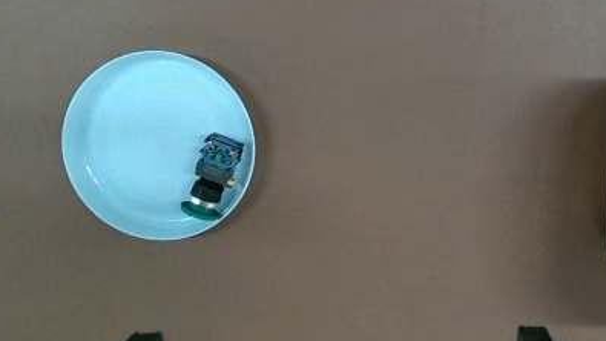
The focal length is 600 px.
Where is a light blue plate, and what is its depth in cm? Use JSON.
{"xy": [140, 119], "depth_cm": 57.7}
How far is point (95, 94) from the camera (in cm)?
56.3
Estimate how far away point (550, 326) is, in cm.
61.4
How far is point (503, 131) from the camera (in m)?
0.589
